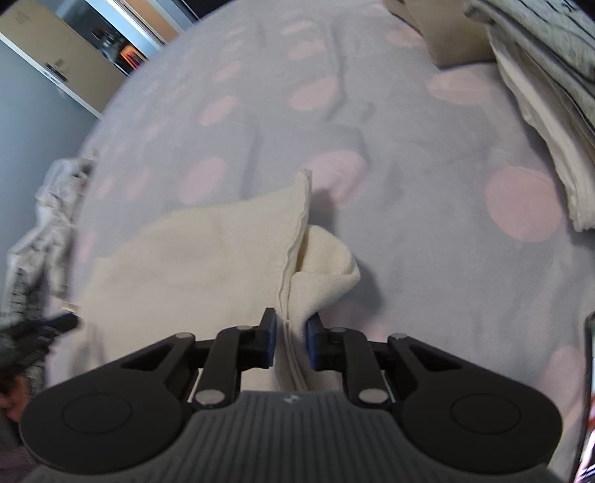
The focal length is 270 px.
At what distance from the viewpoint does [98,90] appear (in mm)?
1593

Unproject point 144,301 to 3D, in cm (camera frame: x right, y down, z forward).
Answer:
(-14.9, 5.1, 24.9)

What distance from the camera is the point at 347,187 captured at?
0.234 m

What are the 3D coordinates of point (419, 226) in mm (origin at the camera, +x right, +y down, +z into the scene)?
(94, -18, 192)

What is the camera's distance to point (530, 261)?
142mm

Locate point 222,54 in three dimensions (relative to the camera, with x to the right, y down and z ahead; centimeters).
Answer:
(-17.4, -48.1, 54.1)

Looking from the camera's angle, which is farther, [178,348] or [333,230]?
[333,230]

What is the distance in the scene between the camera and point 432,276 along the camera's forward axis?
0.574ft

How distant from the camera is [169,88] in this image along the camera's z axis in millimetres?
608

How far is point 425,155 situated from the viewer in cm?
21.1

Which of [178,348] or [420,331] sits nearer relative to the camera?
[178,348]

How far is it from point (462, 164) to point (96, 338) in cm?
42.2

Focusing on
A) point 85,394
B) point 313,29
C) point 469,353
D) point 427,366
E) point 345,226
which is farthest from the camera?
point 313,29

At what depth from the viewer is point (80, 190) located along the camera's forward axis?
22.98 inches

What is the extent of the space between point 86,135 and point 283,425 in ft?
7.802

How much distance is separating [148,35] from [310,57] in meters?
3.683

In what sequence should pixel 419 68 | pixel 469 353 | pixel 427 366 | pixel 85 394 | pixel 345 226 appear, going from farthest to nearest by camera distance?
pixel 419 68 → pixel 345 226 → pixel 469 353 → pixel 427 366 → pixel 85 394

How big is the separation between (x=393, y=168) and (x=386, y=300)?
11.4 centimetres

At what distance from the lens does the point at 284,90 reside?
34.2 cm

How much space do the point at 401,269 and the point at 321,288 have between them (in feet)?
0.250

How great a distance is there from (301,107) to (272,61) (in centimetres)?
18.9

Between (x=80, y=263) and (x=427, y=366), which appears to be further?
(x=80, y=263)

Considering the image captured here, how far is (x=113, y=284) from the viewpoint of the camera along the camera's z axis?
0.285m
